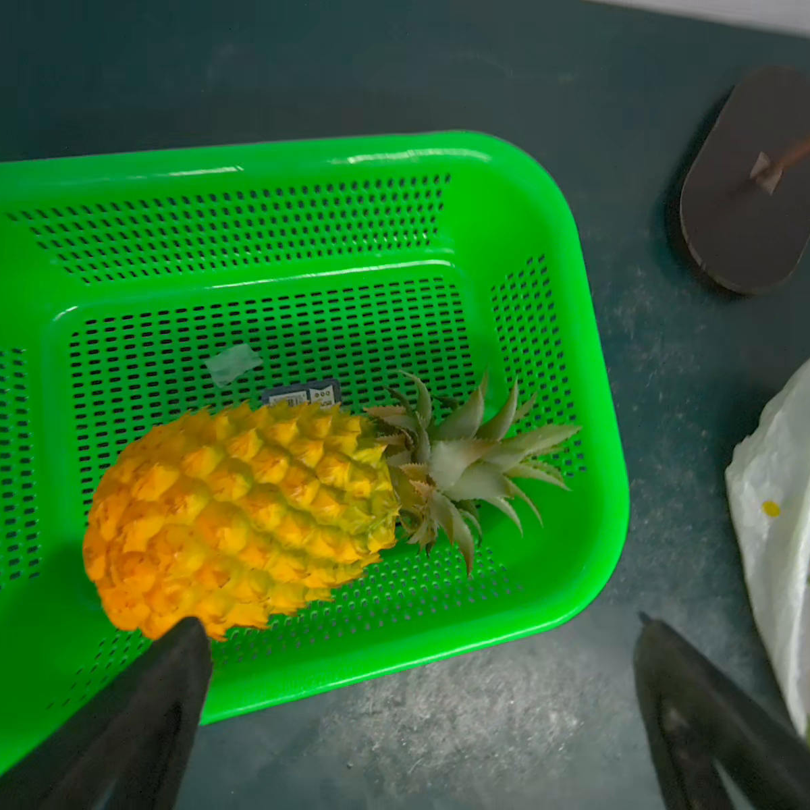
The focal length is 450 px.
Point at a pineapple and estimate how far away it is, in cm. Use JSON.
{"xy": [250, 507], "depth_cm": 20.9}
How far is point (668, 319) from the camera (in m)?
0.380
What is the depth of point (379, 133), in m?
0.363
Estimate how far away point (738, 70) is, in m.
0.419
